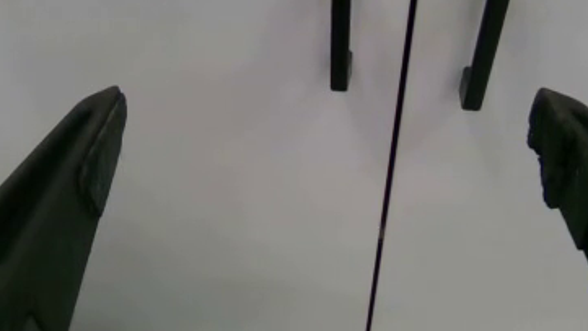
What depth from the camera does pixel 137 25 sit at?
1.169ft

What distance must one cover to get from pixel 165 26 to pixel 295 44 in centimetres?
8.9

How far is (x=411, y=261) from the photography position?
1.666ft

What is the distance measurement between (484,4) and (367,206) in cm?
20.5

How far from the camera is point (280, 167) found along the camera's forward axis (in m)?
0.437

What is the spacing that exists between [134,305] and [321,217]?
0.979 ft

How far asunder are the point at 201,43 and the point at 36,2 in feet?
0.384

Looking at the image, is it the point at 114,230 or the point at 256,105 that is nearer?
the point at 256,105

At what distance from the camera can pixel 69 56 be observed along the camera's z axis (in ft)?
1.270

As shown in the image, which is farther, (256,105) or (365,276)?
(365,276)

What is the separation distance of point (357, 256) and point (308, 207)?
0.267 feet

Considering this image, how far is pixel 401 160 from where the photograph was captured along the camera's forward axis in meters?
0.413

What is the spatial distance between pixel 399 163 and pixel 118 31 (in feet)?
0.755

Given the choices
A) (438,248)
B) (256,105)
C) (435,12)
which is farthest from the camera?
(438,248)

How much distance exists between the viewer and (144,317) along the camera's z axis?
2.184 feet

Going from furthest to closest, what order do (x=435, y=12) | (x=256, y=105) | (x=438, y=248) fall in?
(x=438, y=248) > (x=256, y=105) > (x=435, y=12)

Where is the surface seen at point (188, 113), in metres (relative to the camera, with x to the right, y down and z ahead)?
(-0.082, -0.041, 0.408)

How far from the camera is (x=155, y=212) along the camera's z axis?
0.508 meters

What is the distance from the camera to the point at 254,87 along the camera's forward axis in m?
0.381

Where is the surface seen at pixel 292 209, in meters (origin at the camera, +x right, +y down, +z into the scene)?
(-0.002, 0.038, 0.474)

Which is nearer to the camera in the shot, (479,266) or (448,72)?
(448,72)

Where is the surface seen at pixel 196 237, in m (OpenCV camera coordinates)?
(-0.095, 0.069, 0.527)

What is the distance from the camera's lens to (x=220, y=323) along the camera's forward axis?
648 millimetres
